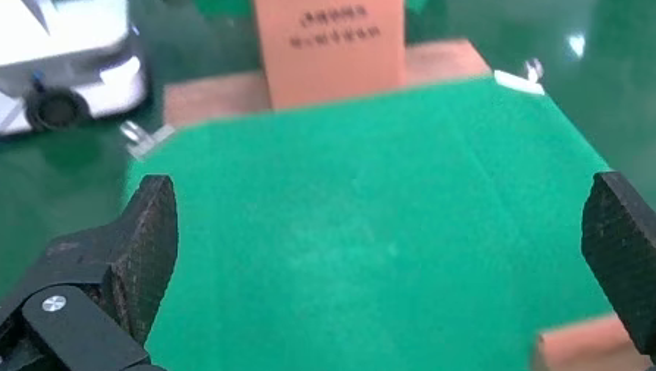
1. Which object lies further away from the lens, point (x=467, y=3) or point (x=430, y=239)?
point (x=467, y=3)
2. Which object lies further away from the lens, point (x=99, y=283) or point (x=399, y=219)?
point (x=399, y=219)
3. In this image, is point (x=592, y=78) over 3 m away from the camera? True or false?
false
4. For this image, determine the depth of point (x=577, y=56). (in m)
2.15 m
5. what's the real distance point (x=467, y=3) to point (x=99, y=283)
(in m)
2.58 m
